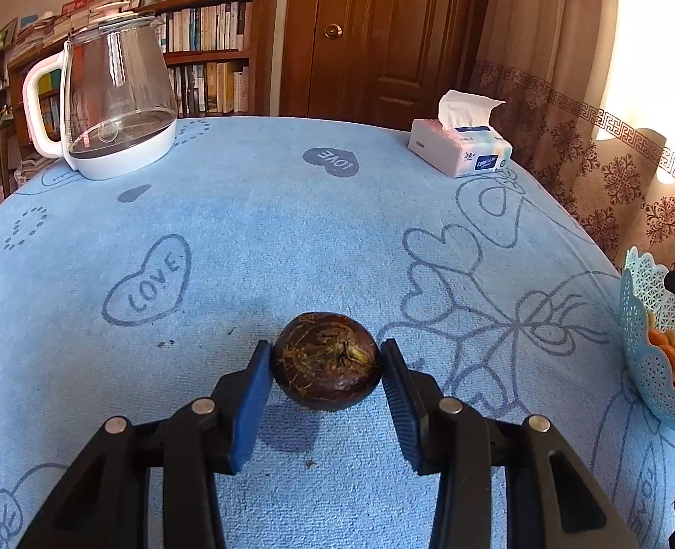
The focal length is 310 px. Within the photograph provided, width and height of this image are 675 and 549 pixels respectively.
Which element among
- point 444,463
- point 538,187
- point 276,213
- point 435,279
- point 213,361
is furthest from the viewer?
point 538,187

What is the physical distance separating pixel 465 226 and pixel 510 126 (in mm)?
842

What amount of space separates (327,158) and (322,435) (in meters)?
0.29

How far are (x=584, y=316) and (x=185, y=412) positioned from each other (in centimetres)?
29.0

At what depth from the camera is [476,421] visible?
6.8cm

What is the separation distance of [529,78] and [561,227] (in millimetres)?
766

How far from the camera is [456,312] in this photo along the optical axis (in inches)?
7.54

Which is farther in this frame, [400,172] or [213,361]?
[400,172]

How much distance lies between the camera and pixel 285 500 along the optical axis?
10.3cm

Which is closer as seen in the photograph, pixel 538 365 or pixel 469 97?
pixel 538 365

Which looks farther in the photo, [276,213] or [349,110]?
[349,110]

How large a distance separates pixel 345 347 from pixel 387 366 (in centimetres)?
1.7

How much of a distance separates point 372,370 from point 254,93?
3.834ft

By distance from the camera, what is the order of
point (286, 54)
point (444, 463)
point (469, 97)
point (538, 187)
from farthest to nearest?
point (286, 54) > point (538, 187) > point (469, 97) > point (444, 463)

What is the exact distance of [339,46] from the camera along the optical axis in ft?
3.33

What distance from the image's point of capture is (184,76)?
93.9 centimetres

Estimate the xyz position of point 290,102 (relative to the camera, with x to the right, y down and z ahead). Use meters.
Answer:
(-0.200, -0.757, 1.185)

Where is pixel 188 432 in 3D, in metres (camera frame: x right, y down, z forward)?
(-0.036, 0.039, 0.062)

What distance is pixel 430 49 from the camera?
0.99 metres

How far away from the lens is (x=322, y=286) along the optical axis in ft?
0.64

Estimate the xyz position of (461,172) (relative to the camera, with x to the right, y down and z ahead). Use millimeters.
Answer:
(154, -124, 342)

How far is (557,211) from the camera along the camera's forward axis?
0.33 m

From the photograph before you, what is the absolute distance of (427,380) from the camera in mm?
89
